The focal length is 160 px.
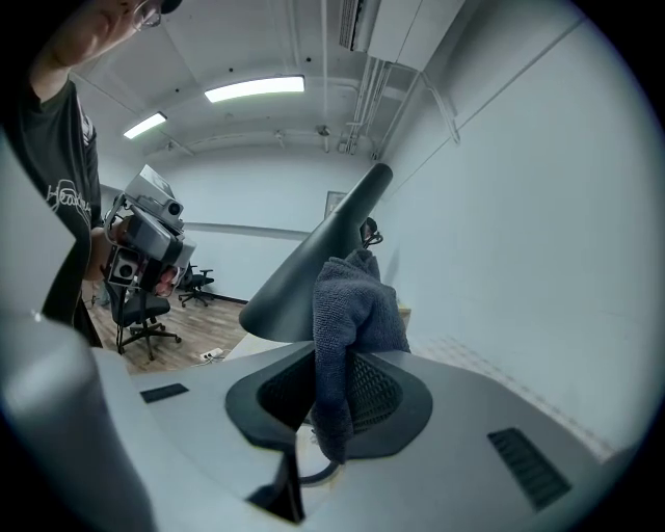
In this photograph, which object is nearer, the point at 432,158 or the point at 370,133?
the point at 432,158

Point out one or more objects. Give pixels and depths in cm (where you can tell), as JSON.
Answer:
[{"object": "lamp", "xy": [313, 266], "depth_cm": 14.7}, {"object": "cloth", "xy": [353, 308]}]

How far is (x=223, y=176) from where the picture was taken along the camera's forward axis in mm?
2511

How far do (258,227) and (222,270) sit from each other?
116.5cm

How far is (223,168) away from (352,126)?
99.98 inches

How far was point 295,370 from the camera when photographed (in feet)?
0.24

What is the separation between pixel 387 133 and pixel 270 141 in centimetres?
205.1

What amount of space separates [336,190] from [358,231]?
2720 millimetres

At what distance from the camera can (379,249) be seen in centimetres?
243.8

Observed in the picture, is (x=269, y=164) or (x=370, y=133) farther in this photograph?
(x=269, y=164)

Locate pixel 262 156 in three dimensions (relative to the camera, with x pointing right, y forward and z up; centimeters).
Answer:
(-129.6, 249.7, 204.9)

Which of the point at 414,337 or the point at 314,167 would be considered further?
the point at 314,167

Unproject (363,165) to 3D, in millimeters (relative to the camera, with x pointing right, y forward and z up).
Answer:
(590, 2562, 1801)

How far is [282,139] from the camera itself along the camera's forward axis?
221.5 centimetres

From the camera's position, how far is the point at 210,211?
8.494ft

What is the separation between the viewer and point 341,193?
2.61 metres

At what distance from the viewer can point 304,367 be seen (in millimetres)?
81

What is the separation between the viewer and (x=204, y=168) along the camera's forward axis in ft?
8.12
